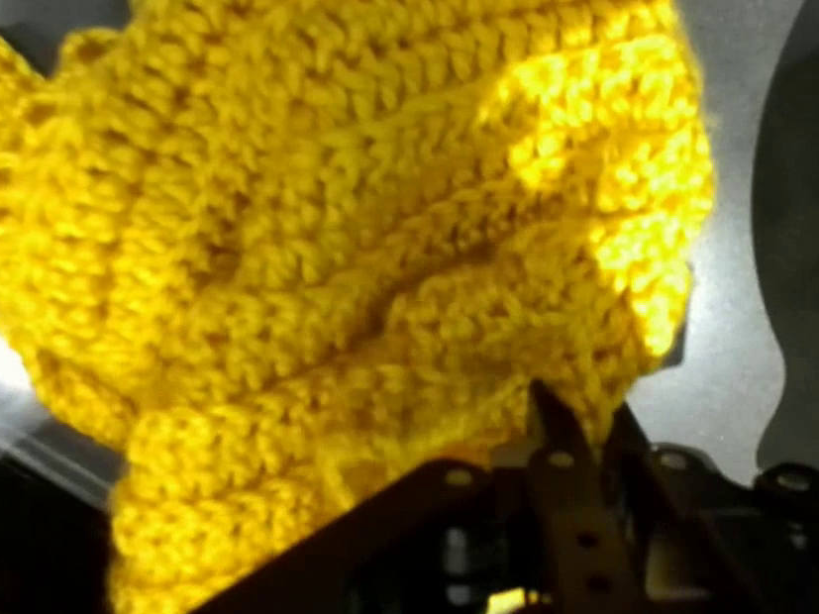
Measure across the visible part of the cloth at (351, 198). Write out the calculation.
Actual span ≈ 16.3 cm
Opposite edges: (13, 348), (689, 50)
Apparent span = sqrt((689 - 13)^2 + (348 - 50)^2) = 739 px
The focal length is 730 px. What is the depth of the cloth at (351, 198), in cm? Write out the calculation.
Distance from the camera = focal length * actual span / apparent span = 730 * 16.3 / 739 = 16.1 cm
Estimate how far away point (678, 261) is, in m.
0.154
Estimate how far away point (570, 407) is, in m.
0.149
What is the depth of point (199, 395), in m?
0.158
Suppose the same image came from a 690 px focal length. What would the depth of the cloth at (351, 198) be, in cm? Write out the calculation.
Distance from the camera = focal length * actual span / apparent span = 690 * 16.3 / 739 = 15.2 cm
